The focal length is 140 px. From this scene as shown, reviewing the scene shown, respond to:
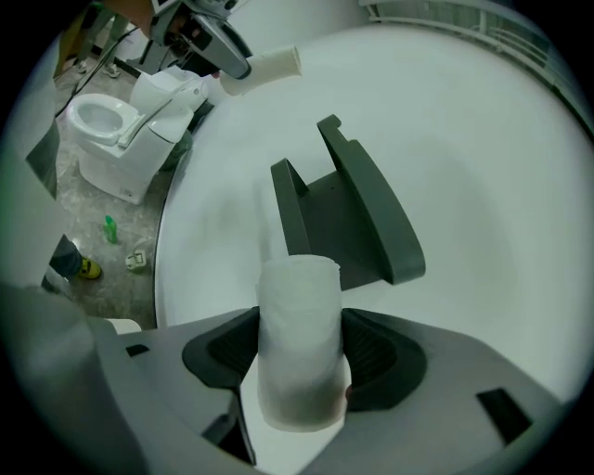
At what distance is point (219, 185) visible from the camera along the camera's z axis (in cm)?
38.2

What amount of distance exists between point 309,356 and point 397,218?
0.353ft

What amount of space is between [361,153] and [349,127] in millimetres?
198

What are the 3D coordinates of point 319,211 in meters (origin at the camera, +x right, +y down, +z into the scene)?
(0.032, -0.039, 0.208)

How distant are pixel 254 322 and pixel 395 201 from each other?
129mm

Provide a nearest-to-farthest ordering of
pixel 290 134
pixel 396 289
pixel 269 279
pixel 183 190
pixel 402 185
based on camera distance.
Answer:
pixel 269 279 < pixel 396 289 < pixel 402 185 < pixel 290 134 < pixel 183 190

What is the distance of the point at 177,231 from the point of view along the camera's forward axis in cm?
47.3

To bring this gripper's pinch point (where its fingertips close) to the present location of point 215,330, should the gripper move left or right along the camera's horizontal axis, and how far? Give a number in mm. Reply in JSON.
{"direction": "left", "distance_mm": 37}

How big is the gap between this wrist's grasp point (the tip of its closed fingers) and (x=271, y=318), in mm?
22

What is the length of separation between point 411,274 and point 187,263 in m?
0.520

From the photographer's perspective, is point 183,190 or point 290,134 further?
point 183,190

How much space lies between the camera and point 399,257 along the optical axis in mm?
73

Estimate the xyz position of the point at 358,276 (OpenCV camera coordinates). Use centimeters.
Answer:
(7.4, 5.0, 16.2)

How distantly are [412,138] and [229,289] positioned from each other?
0.434 m

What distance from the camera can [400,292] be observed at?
0.137 metres

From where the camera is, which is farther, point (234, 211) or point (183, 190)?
point (183, 190)

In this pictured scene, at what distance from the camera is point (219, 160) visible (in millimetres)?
437

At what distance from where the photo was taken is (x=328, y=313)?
0.092 m

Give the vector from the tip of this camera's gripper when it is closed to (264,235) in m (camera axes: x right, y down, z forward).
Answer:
(-0.056, -0.056, 0.145)

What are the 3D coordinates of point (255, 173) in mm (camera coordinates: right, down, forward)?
(-103, -153, 311)

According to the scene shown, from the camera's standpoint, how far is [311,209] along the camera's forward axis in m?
0.214

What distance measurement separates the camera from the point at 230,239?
292 millimetres

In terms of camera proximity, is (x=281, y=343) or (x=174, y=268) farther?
(x=174, y=268)

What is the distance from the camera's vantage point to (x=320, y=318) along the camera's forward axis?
8.8cm

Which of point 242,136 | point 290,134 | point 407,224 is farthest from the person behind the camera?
point 242,136

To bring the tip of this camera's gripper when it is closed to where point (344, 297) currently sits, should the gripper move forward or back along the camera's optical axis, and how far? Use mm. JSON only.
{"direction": "forward", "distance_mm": 59}

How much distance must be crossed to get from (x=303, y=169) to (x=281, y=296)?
0.227 meters
